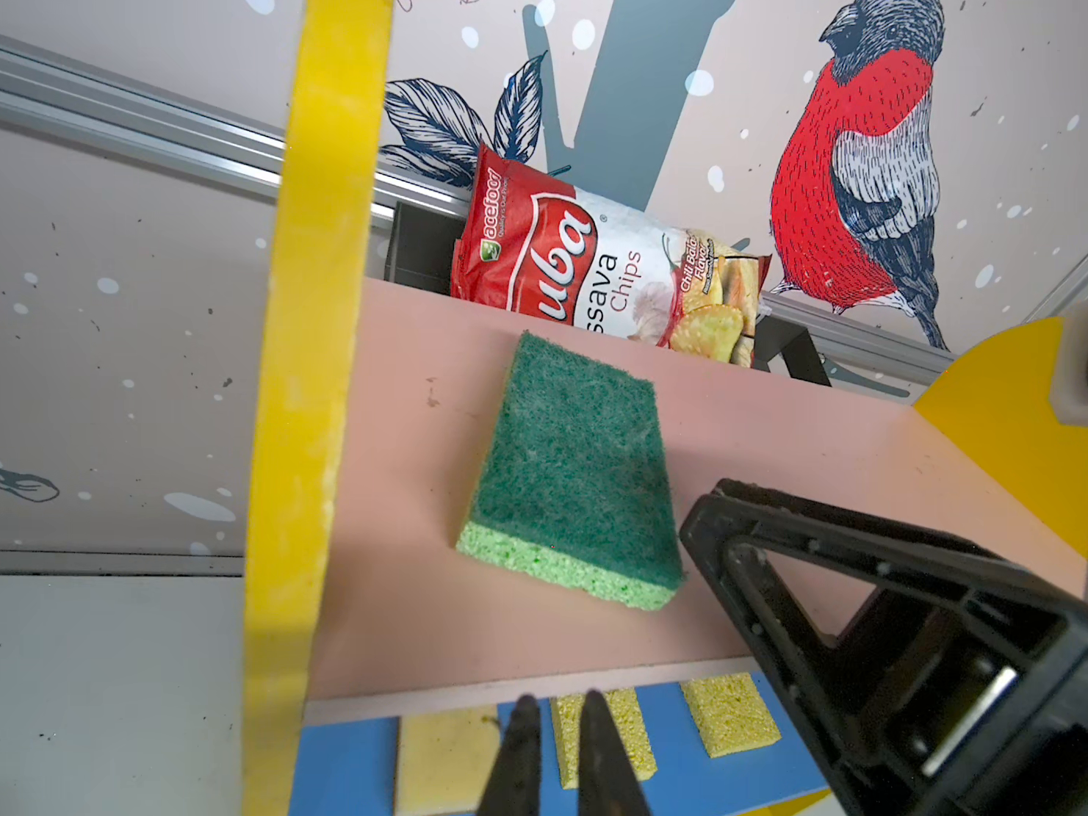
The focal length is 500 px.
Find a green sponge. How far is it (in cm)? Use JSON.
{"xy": [572, 509], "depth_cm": 16.2}
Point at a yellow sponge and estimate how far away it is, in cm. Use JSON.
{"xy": [729, 711], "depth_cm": 44.9}
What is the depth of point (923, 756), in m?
0.11
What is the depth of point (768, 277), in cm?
53.1
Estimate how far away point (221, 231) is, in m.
0.38
